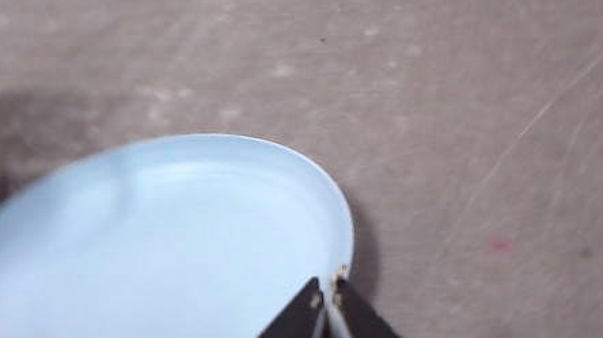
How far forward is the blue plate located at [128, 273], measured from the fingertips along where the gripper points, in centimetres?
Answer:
Ignoring sideways offset, the blue plate located at [128, 273] is ahead of the fingertips along the tool axis by 15.5 cm.
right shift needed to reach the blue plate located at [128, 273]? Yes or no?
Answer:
no
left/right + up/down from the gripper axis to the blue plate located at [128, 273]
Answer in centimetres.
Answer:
The in-plane displacement from the gripper axis to the blue plate located at [128, 273] amounts to 10.0 cm left and 8.6 cm down.
